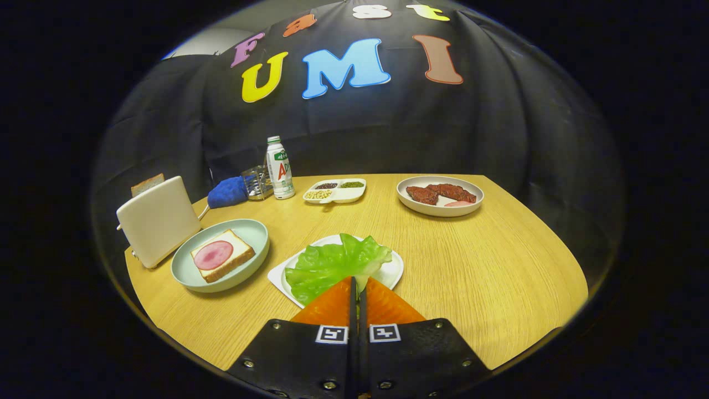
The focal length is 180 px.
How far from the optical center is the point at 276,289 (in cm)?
20.2

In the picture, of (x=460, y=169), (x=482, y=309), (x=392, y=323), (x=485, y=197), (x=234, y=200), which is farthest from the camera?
(x=460, y=169)

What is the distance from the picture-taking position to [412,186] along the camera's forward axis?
45.7 centimetres

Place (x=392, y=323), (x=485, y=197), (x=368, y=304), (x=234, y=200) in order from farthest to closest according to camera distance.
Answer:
(x=234, y=200) > (x=485, y=197) > (x=368, y=304) > (x=392, y=323)

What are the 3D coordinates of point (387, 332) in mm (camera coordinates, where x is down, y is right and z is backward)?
(67, 13, -63)

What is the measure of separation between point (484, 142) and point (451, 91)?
26.1 cm

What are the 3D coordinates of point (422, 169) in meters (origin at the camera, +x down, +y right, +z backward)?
(-0.156, 0.231, -0.629)

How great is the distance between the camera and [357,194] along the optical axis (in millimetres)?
450

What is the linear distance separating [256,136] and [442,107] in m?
0.89

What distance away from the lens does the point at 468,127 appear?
0.54 metres

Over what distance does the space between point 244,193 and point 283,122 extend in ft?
1.45

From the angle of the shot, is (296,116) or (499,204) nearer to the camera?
(499,204)

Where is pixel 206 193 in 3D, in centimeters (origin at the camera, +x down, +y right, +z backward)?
(-10.9, -107.2, -92.9)

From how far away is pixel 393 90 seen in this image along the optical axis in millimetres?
553

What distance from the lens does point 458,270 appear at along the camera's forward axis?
0.21 m

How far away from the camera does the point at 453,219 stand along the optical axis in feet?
1.06

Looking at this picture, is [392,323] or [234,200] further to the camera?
[234,200]

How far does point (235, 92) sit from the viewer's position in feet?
2.32

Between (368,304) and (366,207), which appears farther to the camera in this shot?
(366,207)

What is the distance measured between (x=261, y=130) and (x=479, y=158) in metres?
1.01

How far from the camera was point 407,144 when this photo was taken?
0.61 m

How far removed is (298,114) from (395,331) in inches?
34.22

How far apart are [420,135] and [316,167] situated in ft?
1.46
